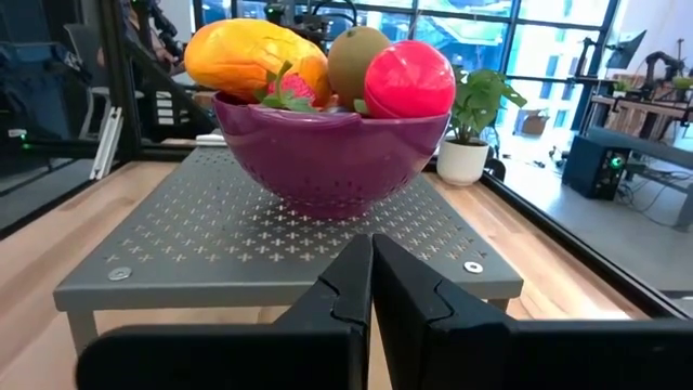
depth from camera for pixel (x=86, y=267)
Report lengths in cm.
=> Approx. 15.9cm.
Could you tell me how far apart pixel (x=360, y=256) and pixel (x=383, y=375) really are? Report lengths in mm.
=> Approx. 231mm.
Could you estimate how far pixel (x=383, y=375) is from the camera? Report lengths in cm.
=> Approx. 27.8cm.
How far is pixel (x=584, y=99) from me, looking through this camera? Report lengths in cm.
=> Approx. 410.8cm.
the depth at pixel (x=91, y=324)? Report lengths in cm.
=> Approx. 15.0cm.
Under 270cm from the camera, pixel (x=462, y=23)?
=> Nope.
